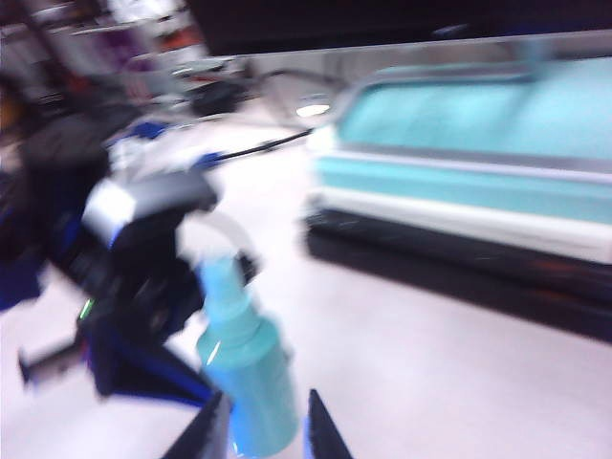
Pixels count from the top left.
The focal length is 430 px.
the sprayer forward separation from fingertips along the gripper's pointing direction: 9cm.
